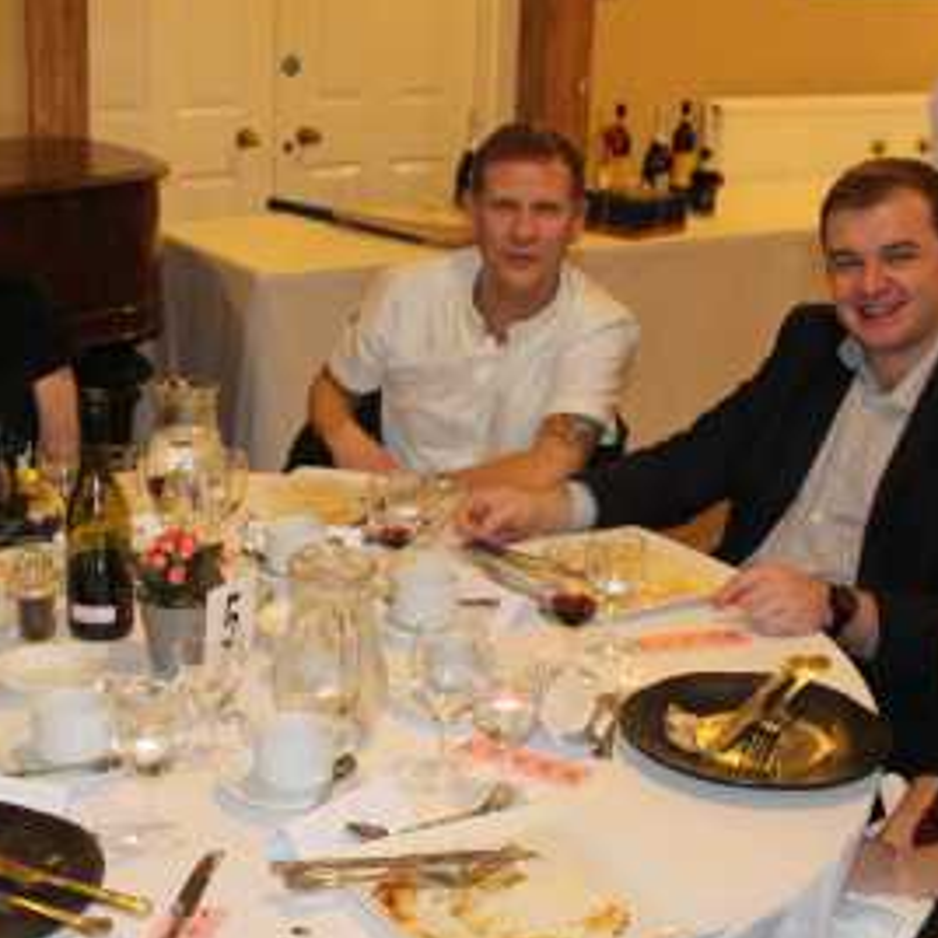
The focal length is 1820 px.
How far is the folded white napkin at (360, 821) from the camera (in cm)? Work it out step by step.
Edges: (276, 842), (420, 795)
True span parallel to the image plane ~ 15.4 cm
Span in the image = sqrt((420 - 276)**2 + (842 - 795)**2) = 151 px
Depth = focal length * true span / span in the image = 1820 * 15.4 / 151 = 185.6 cm
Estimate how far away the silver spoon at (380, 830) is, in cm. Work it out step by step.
Edges: (349, 835), (518, 793)
True span parallel to the image plane ~ 17.8 cm
Span in the image = sqrt((518 - 349)**2 + (835 - 793)**2) = 174 px
Depth = focal length * true span / span in the image = 1820 * 17.8 / 174 = 186.2 cm
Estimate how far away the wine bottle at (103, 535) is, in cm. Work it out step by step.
Edges: (97, 452), (101, 642)
True span parallel to the image plane ~ 24.2 cm
Span in the image = sqrt((101 - 97)**2 + (642 - 452)**2) = 190 px
Depth = focal length * true span / span in the image = 1820 * 24.2 / 190 = 231.8 cm
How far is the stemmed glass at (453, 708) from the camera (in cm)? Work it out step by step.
Edges: (450, 618), (450, 801)
True span parallel to the image plane ~ 19.9 cm
Span in the image = 801 - 618 = 183 px
Depth = focal length * true span / span in the image = 1820 * 19.9 / 183 = 197.9 cm
